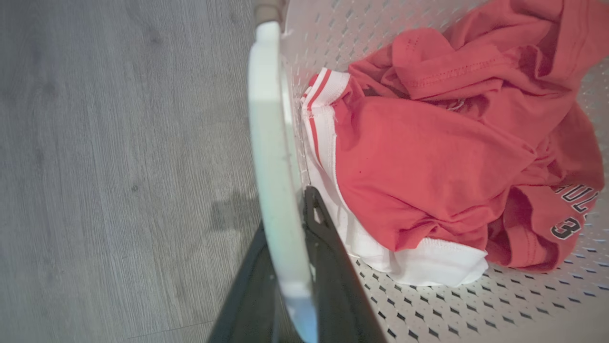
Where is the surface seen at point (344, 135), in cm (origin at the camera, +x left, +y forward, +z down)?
(-2.9, 16.7, -2.1)

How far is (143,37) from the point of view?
393 mm

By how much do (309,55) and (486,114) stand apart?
0.129 m

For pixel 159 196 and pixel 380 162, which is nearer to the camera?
pixel 380 162

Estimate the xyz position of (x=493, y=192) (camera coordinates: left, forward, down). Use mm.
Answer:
(-135, 162, 20)

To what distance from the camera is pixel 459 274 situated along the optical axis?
6.73 inches

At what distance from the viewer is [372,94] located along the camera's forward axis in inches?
7.09

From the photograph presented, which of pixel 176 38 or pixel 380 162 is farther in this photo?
pixel 176 38

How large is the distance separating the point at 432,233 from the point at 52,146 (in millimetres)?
559

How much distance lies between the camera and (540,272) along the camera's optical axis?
0.549ft

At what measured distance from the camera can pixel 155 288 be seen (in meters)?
0.364

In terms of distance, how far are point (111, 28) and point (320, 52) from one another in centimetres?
45.6

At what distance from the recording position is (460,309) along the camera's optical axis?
15.5 cm

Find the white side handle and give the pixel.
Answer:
(271, 143)

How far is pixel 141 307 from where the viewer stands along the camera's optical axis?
0.361 metres

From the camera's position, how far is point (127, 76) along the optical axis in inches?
15.18

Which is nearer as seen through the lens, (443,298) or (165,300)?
(443,298)

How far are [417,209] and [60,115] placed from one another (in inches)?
21.60
